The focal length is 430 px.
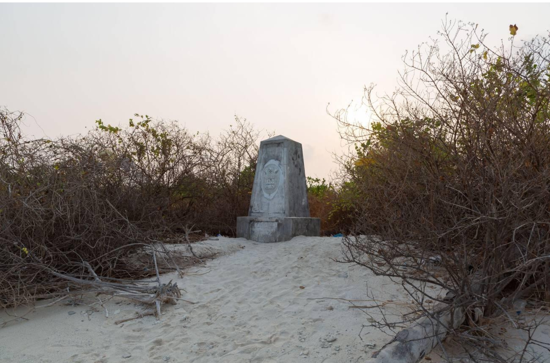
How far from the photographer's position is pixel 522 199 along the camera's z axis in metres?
3.81

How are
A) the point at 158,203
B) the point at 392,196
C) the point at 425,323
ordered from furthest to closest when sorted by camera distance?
1. the point at 158,203
2. the point at 392,196
3. the point at 425,323

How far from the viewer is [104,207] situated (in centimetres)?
650

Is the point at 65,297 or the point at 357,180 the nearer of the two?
the point at 65,297

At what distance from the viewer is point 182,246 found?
27.1 ft

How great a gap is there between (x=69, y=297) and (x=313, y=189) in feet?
27.7

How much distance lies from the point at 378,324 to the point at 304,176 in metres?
6.26

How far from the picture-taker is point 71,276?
6.02m

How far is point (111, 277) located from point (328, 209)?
663cm

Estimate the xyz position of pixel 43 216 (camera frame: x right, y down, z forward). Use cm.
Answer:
(-317, 49, 582)

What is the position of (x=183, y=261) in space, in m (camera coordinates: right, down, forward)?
(-1.63, 1.42, 7.54)

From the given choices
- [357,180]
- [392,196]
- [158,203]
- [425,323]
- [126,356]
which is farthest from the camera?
[158,203]

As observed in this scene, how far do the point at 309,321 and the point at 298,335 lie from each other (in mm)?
316

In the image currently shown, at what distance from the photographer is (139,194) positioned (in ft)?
25.5

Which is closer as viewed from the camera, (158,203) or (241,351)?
(241,351)

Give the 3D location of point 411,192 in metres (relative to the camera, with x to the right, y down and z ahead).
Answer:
(1.64, 0.13, 5.09)

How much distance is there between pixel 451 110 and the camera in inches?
172

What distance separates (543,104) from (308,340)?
3.21 meters

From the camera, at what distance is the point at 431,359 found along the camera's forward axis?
11.5ft

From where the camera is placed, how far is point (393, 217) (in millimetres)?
4641

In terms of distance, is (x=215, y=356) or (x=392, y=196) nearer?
(x=215, y=356)

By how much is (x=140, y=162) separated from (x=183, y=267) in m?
4.00

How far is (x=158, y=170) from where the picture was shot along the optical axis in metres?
10.4
